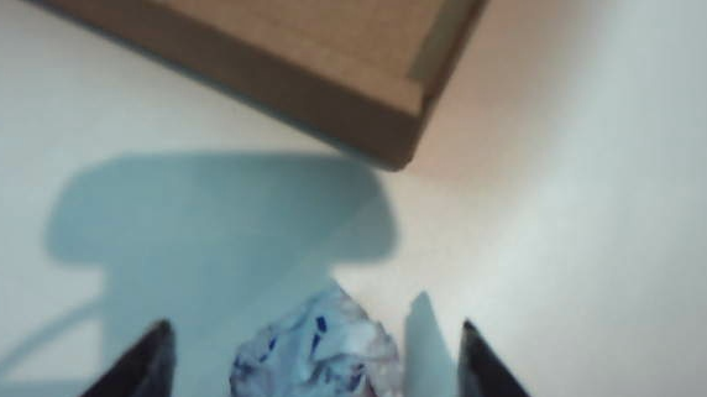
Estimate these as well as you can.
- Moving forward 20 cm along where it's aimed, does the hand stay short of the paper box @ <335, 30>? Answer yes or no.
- no
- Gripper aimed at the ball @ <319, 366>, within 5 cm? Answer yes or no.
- yes
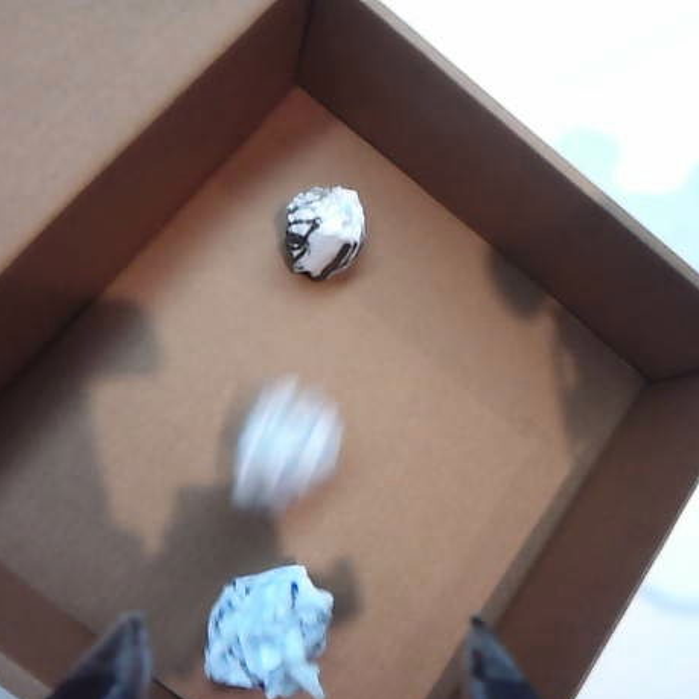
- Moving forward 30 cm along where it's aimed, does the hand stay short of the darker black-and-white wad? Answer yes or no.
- no
